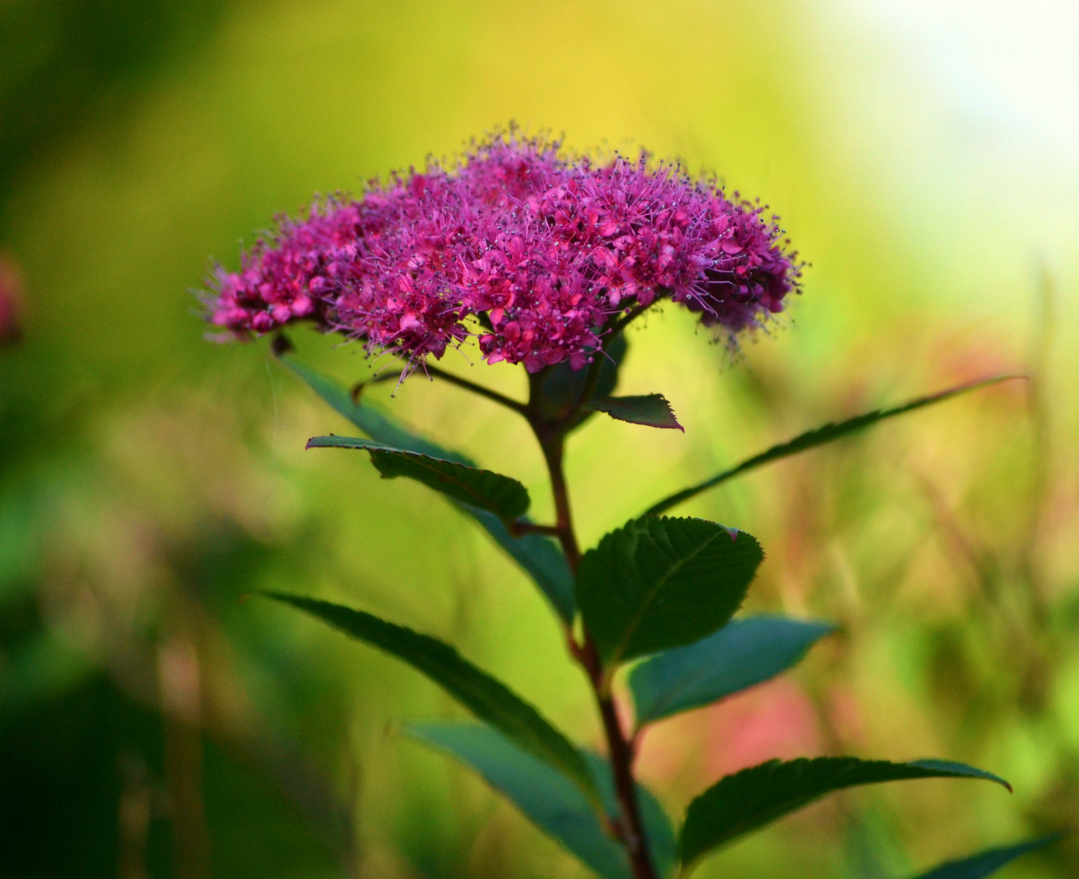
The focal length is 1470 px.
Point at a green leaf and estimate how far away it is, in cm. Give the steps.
Location: (818, 440)
Edge pixels: (646, 511), (1022, 375)
Size in the image = sqrt((1022 - 646)**2 + (511 - 375)**2) = 400 px
Actual size ~ 4.4 cm
Depth = focal length * actual size / size in the image = 1470 * 4.4 / 400 = 16.2 cm
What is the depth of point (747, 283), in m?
0.17
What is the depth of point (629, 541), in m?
0.15
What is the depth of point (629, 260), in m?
0.16
